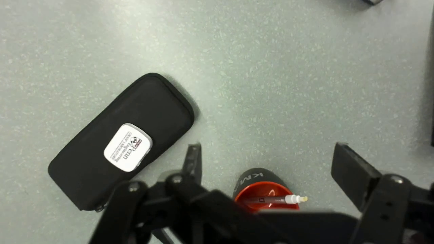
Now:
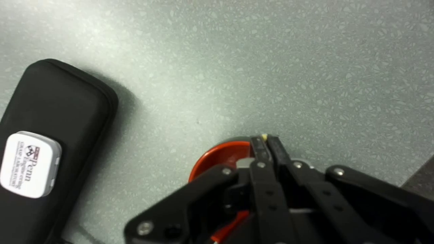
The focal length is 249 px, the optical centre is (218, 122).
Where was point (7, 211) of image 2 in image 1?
[94, 170]
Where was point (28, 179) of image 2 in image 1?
[125, 157]
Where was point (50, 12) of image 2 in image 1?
[161, 31]
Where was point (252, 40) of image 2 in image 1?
[298, 109]
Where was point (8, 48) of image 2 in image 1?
[116, 44]
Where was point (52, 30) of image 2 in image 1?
[157, 45]
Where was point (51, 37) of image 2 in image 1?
[154, 49]
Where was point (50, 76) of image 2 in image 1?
[160, 91]
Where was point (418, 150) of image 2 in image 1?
hidden
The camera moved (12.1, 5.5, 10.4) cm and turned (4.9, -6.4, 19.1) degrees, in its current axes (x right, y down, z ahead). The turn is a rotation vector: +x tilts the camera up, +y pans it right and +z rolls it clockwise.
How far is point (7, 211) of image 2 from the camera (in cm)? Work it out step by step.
Match in image 1: (94, 170)
Lens distortion: small
Without the rotation = (94, 170) rotated by (-4.9, 6.4, -19.1) degrees = (149, 223)
Disparity in x = 149 - 7 = 142 px
Pixels from centre = 149 - 218 = -69 px
Depth = (focal length * move right - pixels from centre * move ahead) / disparity = (249 * 12.1 - (-69) * 10.4) / 142 = (3012.9 - (-717.6)) / 142 = 3730.5 / 142 = 26.3 cm
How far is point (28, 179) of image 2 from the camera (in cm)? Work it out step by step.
Match in image 1: (125, 157)
Lens distortion: small
Without the rotation = (125, 157) rotated by (-4.9, 6.4, -19.1) degrees = (173, 201)
Disparity in x = 173 - 28 = 145 px
Pixels from centre = 173 - 218 = -45 px
Depth = (focal length * move right - pixels from centre * move ahead) / disparity = (249 * 12.1 - (-45) * 10.4) / 145 = (3012.9 - (-468)) / 145 = 3480.9 / 145 = 24.0 cm
